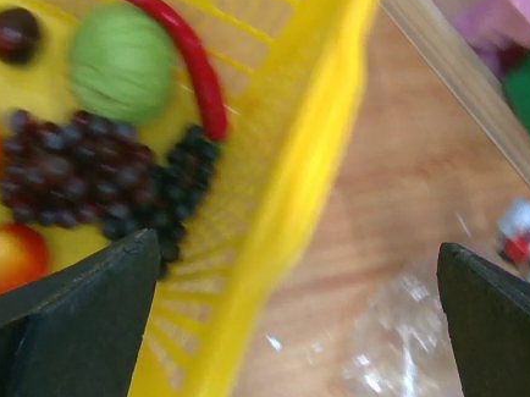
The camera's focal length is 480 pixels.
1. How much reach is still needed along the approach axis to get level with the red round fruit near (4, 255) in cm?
8.8 centimeters ahead.
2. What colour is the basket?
Yellow
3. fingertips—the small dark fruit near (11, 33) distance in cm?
37.4 centimeters, roughly.
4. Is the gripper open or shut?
Open
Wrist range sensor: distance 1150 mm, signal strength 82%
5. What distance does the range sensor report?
1150 mm
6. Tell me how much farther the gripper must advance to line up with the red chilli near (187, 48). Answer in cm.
26.3 centimeters more.
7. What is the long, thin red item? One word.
Chilli
